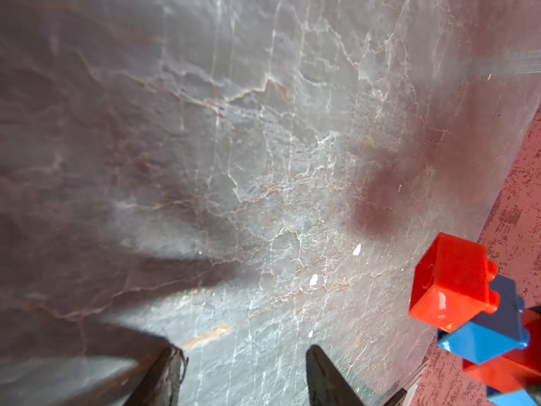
To get my fingers lined up with the small blue brick near (493, 334), which way and how far do I move sideways? Round it. Don't use digits.
Eleven centimetres right
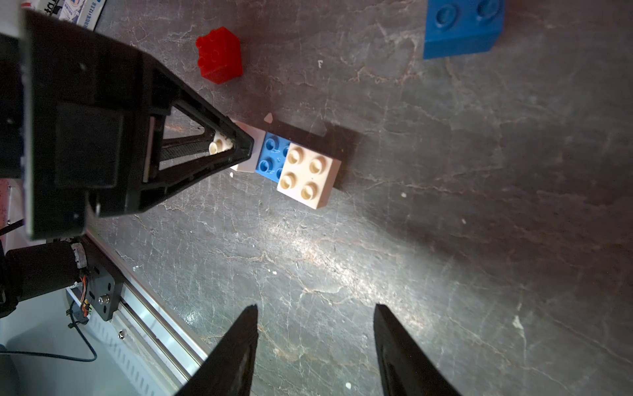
To get my fingers lined up with the blue square brick near (465, 23), which way and how far do I move sideways? Round it. Don't use digits.
Seven centimetres right
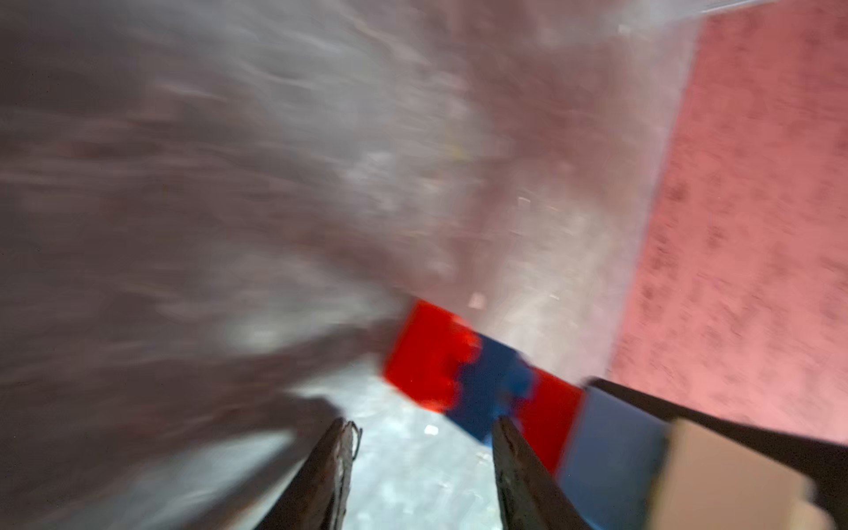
To get my fingers lined up with the small blue brick near (499, 378), which way and how far do I move sideways? Round it. Don't use digits.
Three centimetres right
